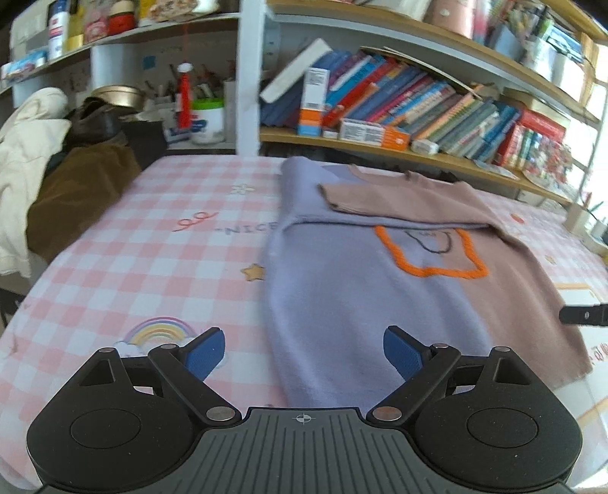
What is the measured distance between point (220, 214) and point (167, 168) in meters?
0.217

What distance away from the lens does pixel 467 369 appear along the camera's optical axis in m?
0.081

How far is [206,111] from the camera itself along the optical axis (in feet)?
1.707

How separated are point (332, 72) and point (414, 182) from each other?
28.6cm

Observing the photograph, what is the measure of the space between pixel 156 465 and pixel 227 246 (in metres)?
0.274

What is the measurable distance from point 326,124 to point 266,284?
44.6 centimetres

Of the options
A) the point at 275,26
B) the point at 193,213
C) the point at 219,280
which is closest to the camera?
the point at 219,280

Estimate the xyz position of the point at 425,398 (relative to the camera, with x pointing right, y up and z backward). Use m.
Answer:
(0.032, -0.036, -0.065)

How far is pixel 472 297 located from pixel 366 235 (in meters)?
0.141

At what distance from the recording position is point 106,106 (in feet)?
1.133

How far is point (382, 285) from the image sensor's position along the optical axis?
0.265 metres

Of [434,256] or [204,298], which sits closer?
[204,298]

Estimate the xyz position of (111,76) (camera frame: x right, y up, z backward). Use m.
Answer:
(-0.502, 0.482, -0.487)

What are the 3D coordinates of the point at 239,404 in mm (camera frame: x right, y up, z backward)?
(-44, -96, -172)

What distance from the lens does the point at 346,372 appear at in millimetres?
189

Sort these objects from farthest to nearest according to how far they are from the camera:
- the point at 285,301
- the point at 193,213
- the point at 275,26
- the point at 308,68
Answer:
1. the point at 275,26
2. the point at 308,68
3. the point at 193,213
4. the point at 285,301

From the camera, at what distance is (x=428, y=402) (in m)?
0.066

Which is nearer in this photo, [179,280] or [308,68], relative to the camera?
[179,280]

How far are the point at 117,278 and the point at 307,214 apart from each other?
22.8 centimetres

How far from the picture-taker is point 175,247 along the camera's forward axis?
29.3 centimetres

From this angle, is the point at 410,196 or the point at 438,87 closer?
the point at 410,196

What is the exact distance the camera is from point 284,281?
0.835ft

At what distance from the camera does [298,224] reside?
334 mm
